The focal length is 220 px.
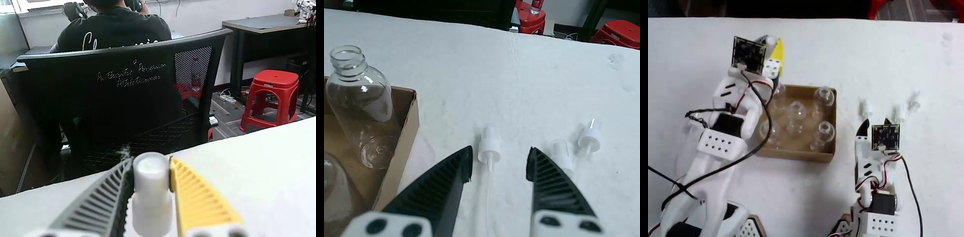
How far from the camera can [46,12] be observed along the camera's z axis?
5.879 ft

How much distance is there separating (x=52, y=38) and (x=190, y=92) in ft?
5.436

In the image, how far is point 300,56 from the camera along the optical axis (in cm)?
213.1

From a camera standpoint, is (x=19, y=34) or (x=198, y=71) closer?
(x=198, y=71)

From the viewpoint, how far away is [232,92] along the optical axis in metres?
2.378

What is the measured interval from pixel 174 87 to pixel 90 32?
1.072 ft

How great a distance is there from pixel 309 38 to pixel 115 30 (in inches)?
77.54

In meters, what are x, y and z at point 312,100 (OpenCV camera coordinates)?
(1.450, -0.180, 2.100)

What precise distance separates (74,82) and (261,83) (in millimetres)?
1449

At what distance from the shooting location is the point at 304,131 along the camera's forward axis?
19.24 inches

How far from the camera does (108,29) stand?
2.354 ft

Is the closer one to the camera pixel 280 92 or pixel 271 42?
pixel 280 92

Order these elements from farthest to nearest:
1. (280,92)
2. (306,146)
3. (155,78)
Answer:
(280,92)
(155,78)
(306,146)

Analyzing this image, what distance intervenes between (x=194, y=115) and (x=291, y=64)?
5.969 ft

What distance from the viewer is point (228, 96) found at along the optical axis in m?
2.313

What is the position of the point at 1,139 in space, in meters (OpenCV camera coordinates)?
(-0.748, 0.093, 1.070)

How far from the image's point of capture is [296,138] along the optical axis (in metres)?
0.476

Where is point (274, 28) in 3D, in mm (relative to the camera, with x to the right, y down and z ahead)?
(894, -702, 1713)

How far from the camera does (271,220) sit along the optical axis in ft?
1.080

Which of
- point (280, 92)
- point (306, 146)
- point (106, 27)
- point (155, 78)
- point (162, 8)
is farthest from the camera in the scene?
point (162, 8)

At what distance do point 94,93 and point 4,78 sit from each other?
975mm

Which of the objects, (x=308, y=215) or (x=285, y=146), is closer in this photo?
(x=308, y=215)

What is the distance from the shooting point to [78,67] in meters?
0.539
